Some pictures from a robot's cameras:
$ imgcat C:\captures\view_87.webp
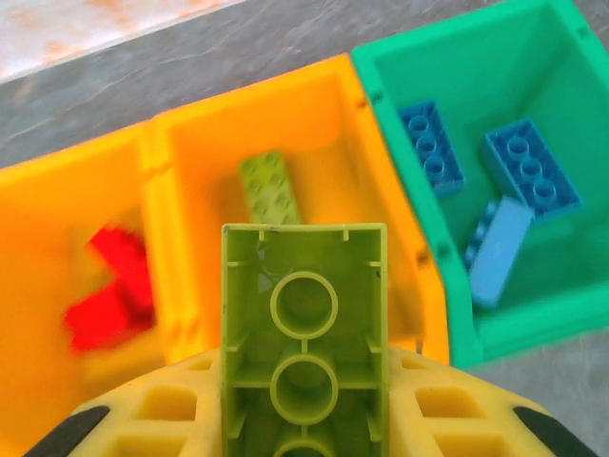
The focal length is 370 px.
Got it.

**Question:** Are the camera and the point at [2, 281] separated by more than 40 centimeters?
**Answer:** No

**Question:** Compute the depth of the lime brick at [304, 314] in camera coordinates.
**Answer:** 7.7 centimeters

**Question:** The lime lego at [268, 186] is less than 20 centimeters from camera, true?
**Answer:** No

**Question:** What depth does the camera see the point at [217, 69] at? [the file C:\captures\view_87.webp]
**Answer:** 31.6 centimeters

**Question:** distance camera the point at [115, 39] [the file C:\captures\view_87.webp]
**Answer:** 34.8 centimeters

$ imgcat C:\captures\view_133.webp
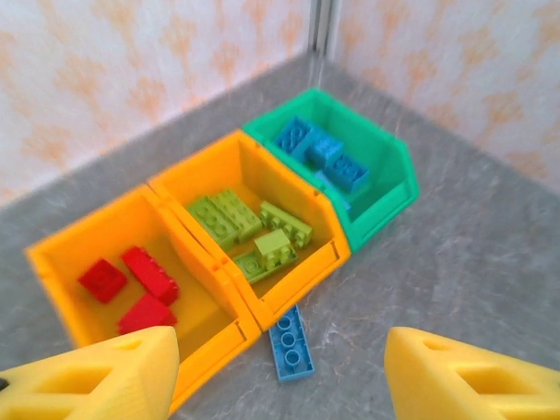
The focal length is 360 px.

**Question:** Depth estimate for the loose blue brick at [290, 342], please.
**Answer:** 33.4 centimeters

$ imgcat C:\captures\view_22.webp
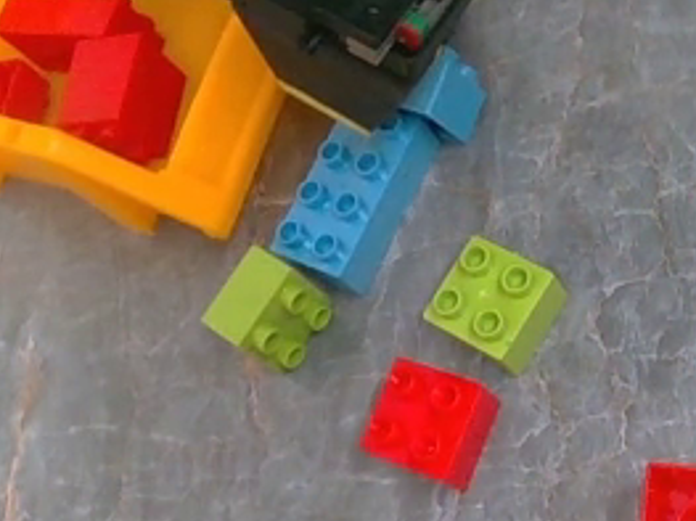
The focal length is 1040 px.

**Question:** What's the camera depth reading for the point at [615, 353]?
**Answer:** 31.7 centimeters

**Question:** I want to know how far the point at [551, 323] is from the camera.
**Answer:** 32.9 centimeters

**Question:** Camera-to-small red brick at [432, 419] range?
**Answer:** 31.4 centimeters

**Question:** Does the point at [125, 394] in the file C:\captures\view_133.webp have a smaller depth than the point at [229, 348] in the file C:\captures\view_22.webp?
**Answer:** Yes

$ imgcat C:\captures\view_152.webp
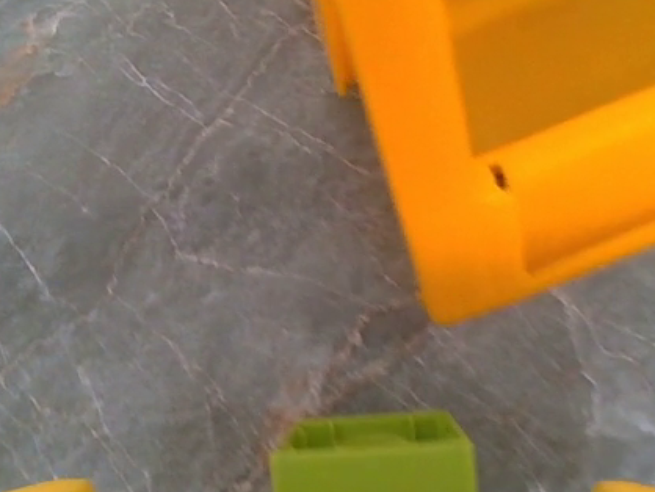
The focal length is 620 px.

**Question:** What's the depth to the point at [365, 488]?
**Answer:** 9.3 centimeters

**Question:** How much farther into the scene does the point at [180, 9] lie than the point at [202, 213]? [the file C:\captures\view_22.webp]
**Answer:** 9.6 centimeters

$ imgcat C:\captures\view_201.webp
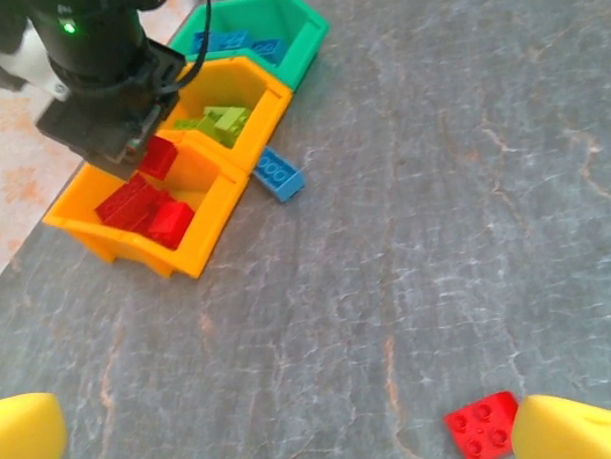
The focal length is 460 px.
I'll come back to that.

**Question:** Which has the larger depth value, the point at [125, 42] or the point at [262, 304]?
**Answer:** The point at [262, 304]

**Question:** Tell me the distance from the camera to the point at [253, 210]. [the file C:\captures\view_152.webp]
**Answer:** 13.1 centimeters

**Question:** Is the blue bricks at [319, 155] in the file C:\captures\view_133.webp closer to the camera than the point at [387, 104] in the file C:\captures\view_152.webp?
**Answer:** No

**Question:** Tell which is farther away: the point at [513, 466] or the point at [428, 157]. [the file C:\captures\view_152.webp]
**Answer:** The point at [513, 466]

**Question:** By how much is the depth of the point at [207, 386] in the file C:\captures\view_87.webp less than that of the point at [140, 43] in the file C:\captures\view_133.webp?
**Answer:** 39.0 centimeters

